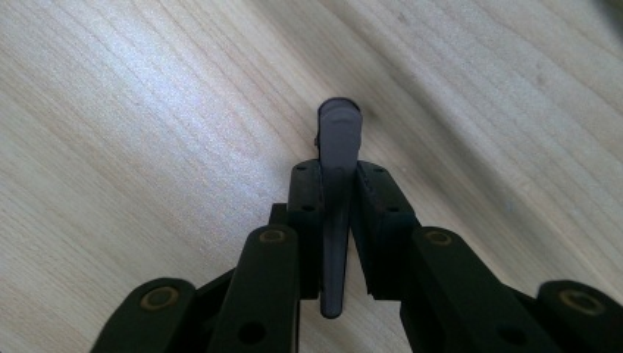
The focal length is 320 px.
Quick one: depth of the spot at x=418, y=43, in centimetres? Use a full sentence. The camera is separated from the spot at x=418, y=43 by 9.7 cm.
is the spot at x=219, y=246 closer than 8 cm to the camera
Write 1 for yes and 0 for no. 0
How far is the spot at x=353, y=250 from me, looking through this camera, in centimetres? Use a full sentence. In camera coordinates, the spot at x=353, y=250 has a depth of 9.8 cm.
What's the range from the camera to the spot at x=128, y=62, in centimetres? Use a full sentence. The estimated depth of the spot at x=128, y=62 from the camera is 10.1 cm.
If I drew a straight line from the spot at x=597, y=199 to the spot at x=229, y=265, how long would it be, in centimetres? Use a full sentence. Going straight from the spot at x=597, y=199 to the spot at x=229, y=265 covers 12.9 cm.
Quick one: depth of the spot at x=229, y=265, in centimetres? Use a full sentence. From where the picture was taken, the spot at x=229, y=265 is about 11.7 cm away.
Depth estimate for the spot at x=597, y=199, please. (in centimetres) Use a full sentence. From the lens, the spot at x=597, y=199 is about 10.7 cm away.
